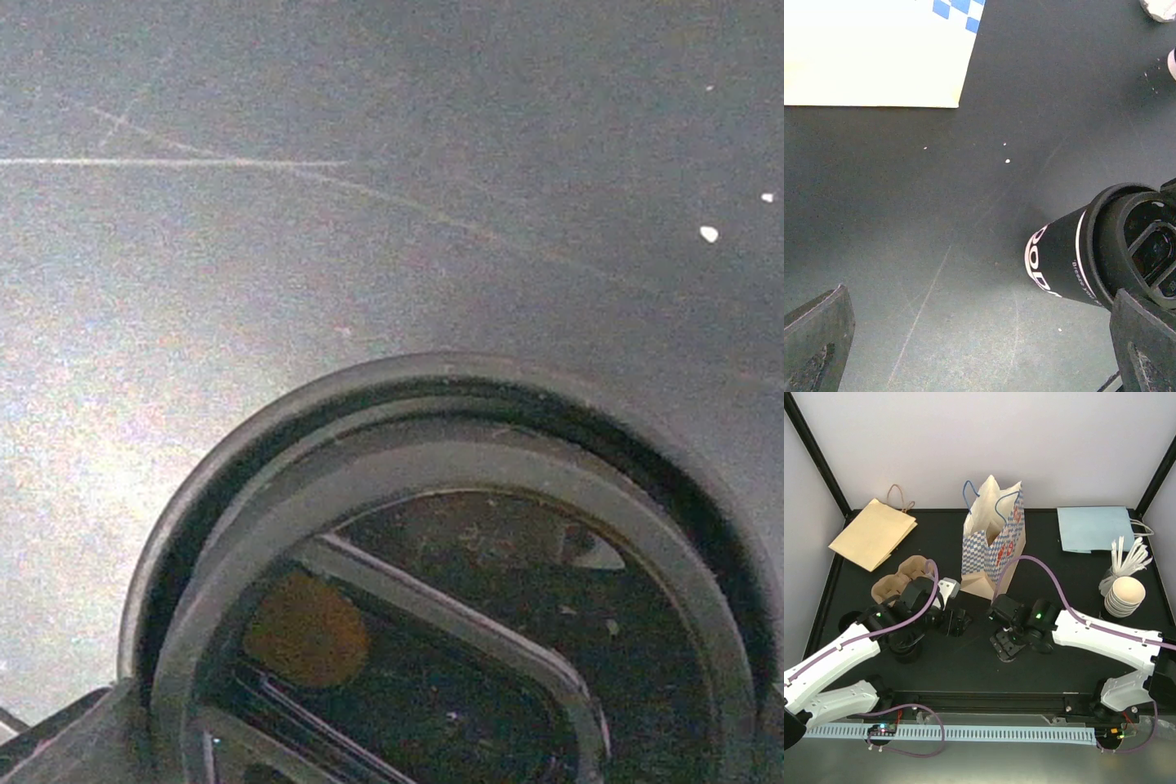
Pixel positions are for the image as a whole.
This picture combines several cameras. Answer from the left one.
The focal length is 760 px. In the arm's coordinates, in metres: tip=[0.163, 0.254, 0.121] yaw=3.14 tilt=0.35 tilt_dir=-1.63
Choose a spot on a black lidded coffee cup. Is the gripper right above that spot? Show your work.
Black lidded coffee cup: pixel (458, 674)
Where the gripper would land: (452, 726)
Error right in the picture ≈ 0.001 m
Error up in the picture ≈ 0.008 m
Picture right, in the arm's axes = (cos(yaw), sin(yaw)) = (cos(3.14), sin(3.14)) = (-1.000, 0.002)
Picture up, in the arm's axes = (-sin(yaw), cos(yaw)) = (-0.002, -1.000)
Move = error right × picture right + error up × picture up = 0.001 × (-1.000, 0.002) + 0.008 × (-0.002, -1.000) = (-0.001, -0.008) m
Goal = tip + move = (0.163, 0.254) + (-0.001, -0.008) = (0.162, 0.246) m
Length of the move = √((-0.001)² + (-0.008)²) = 0.008 m
Lined up (within 0.02 m)? 0.008 < 0.02, so yes
